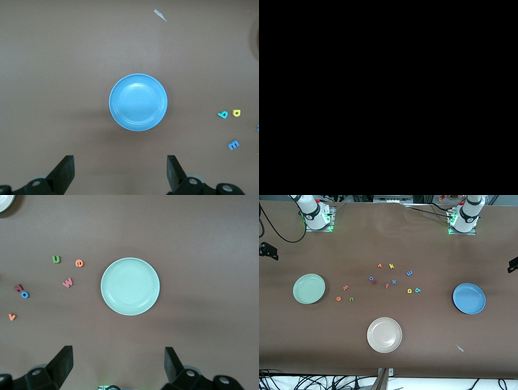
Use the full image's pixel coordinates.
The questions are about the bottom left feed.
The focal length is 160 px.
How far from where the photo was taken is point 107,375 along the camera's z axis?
644 millimetres

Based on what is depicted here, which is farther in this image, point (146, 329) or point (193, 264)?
point (146, 329)

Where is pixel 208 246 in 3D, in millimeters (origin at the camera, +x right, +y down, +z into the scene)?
(260, -154, 517)

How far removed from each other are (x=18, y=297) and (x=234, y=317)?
2.621ft

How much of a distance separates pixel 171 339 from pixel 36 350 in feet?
1.770

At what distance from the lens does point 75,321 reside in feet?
1.941

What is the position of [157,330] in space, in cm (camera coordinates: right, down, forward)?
(10.2, 13.9, 59.0)

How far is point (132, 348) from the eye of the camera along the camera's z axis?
0.611m

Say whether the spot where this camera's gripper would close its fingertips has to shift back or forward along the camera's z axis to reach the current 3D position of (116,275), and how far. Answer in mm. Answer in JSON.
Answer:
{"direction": "forward", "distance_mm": 377}

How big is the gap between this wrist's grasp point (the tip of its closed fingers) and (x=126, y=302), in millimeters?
402

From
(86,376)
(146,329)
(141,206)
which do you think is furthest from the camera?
(86,376)

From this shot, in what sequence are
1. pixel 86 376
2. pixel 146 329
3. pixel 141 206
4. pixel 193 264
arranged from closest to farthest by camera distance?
pixel 141 206 → pixel 193 264 → pixel 146 329 → pixel 86 376

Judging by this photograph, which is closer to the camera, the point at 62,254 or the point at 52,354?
the point at 62,254

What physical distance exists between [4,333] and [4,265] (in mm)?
266

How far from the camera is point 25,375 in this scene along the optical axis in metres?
0.103

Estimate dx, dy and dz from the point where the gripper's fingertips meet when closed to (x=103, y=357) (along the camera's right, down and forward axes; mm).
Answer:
(-96, 194, 460)

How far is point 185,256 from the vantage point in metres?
0.526

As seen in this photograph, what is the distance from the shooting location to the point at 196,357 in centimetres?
61.2

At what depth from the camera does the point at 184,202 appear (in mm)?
488

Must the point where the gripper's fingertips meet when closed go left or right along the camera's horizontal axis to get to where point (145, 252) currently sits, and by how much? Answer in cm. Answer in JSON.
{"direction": "right", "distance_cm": 6.1}

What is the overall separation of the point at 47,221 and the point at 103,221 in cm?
18.2

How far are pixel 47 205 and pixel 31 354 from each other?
0.560m

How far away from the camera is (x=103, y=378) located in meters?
0.648

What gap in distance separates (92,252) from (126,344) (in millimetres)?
364

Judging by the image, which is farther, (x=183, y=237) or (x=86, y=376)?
(x=86, y=376)

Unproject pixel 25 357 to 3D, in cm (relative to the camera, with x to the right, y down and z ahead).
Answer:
(-42.8, 26.1, 63.3)

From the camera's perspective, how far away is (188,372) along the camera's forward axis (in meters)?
0.104
